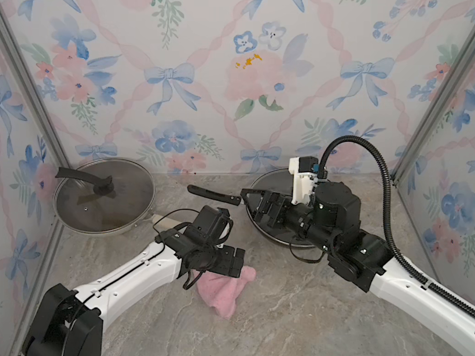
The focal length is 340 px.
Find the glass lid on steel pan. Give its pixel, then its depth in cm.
(96, 194), 103.7 cm
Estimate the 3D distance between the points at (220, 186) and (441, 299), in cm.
82.7
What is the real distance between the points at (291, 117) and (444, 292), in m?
0.738
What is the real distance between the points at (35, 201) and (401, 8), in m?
1.141
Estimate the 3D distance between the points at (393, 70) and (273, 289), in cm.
70.4
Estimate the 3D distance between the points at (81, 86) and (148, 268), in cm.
70.8
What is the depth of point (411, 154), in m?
1.166
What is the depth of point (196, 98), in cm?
104.4
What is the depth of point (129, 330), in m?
0.887
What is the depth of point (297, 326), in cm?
89.8
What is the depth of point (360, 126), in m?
1.116
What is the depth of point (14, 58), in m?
0.896
